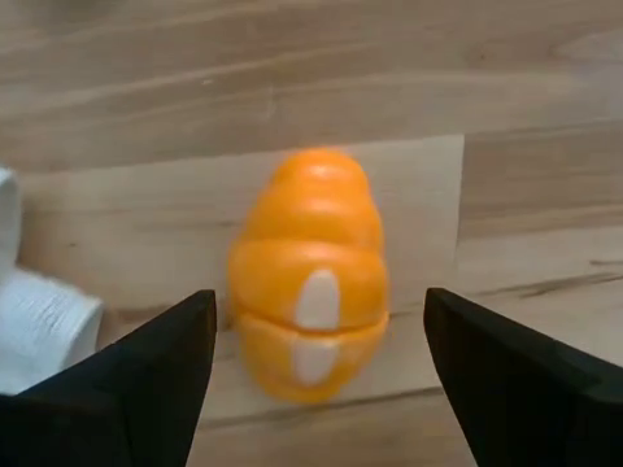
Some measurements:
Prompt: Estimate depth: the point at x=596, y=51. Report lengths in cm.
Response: 11.6 cm

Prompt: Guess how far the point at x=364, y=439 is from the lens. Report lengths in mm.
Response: 159 mm

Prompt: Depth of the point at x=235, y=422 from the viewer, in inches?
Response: 5.9 in

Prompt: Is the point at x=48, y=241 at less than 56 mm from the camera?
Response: Nope

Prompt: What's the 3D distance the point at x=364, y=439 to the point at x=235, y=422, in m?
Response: 0.049 m

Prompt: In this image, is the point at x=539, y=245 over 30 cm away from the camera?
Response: Nope

